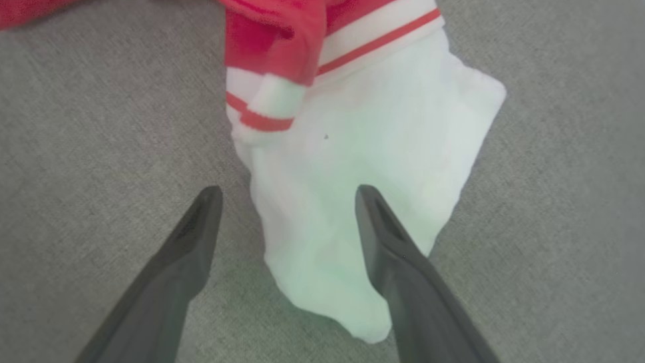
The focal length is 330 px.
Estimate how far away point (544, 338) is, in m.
0.170
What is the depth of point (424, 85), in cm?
14.3
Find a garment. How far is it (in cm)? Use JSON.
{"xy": [362, 109], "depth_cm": 14.0}
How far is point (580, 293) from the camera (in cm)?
17.6
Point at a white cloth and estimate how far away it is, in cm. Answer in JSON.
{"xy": [391, 124], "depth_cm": 14.1}
